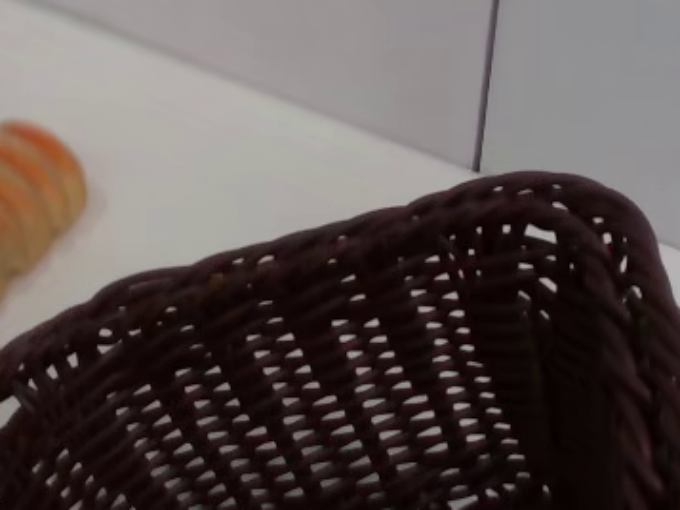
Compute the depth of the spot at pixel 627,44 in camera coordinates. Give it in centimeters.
47.0

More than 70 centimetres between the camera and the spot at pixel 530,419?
No

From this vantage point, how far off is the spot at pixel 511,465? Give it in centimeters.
40.0

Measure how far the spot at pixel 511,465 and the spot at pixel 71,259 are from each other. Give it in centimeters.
22.5

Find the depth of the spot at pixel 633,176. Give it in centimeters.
50.7

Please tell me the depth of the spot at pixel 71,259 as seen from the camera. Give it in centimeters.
51.8

